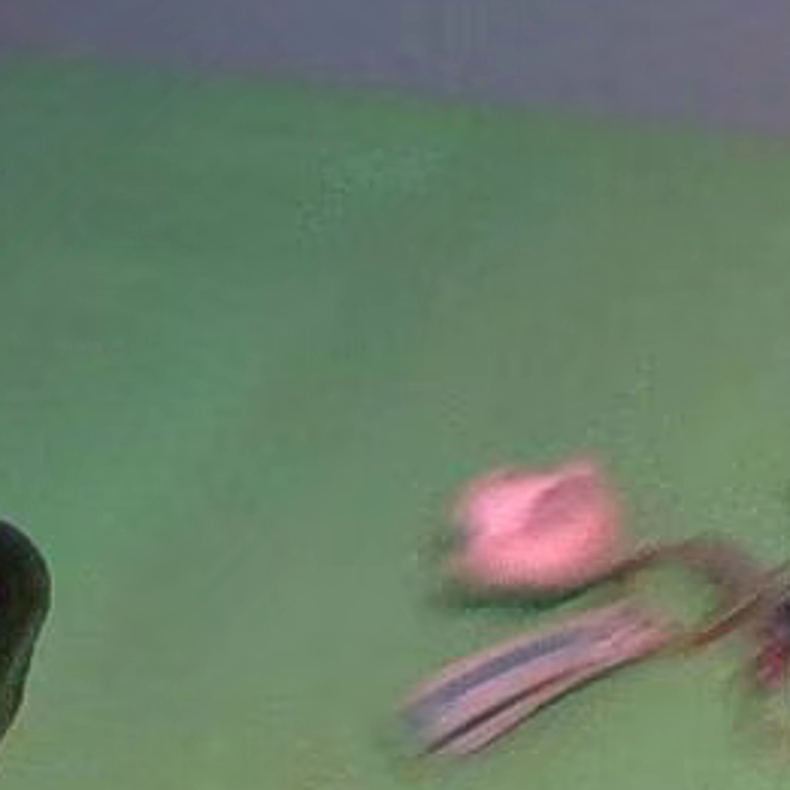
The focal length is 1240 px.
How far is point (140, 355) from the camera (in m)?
0.382
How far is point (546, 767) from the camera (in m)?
0.261
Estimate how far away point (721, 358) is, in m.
0.361
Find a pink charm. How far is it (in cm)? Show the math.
Position in the image: (543, 531)
Endpoints: (458, 535), (620, 520)
Apparent size = sqrt((620 - 458)^2 + (535 - 520)^2) = 163 px
Real size: about 3.8 cm
Distance from the camera = focal length * real size / apparent size = 1240 * 3.8 / 163 = 28.9 cm
